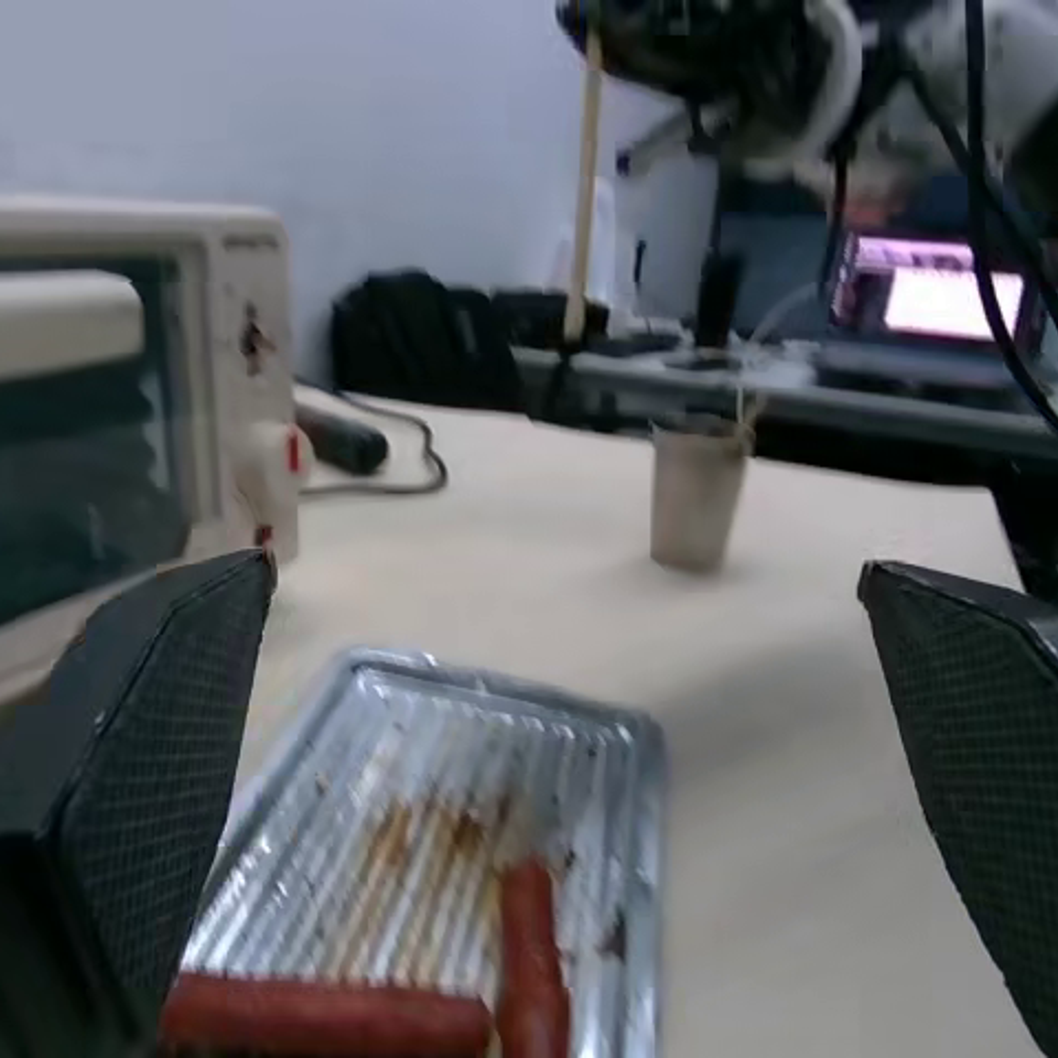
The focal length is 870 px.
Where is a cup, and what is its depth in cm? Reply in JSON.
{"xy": [702, 450], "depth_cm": 51.8}
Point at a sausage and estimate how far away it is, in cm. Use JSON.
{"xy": [267, 1015], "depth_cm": 21.1}
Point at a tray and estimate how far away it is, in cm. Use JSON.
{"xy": [417, 772], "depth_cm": 32.0}
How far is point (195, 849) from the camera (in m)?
0.08
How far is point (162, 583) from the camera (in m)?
0.08
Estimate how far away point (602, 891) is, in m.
0.27
